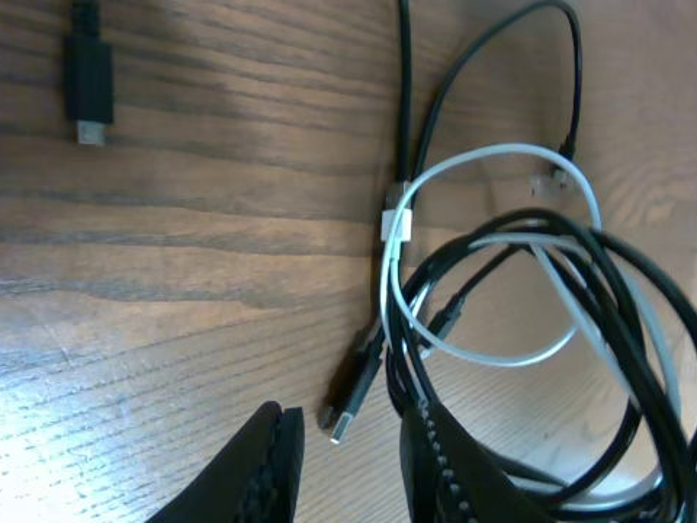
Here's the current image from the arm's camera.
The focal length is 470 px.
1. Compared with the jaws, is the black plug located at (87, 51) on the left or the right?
Left
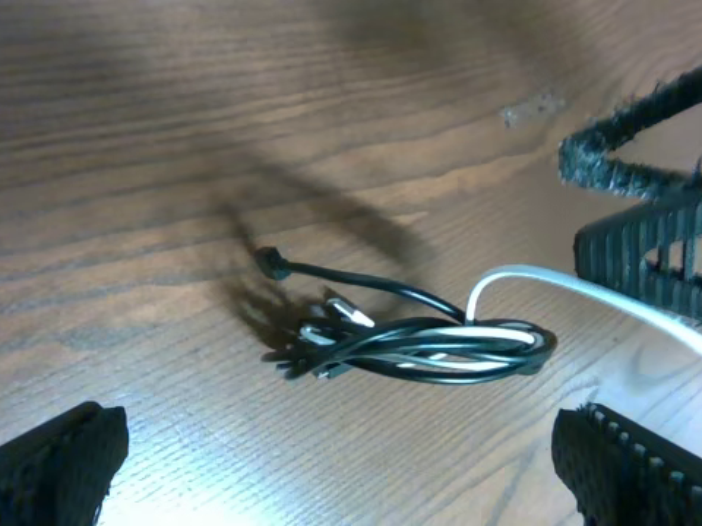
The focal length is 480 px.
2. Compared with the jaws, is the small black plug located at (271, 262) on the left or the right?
Left
